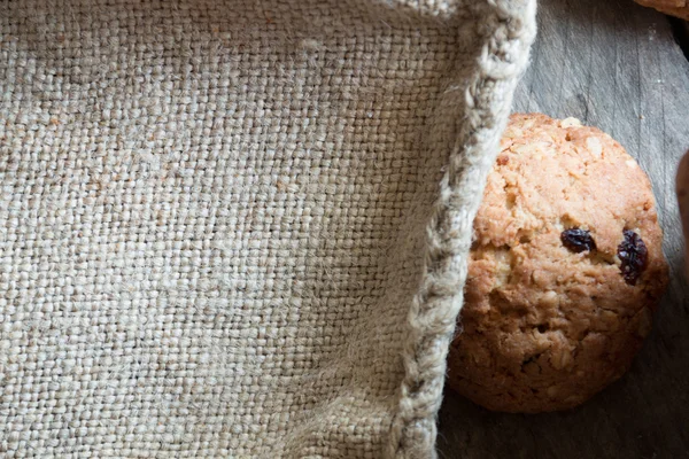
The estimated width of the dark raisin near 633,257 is 6 mm.
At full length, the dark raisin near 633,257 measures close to 12 mm.
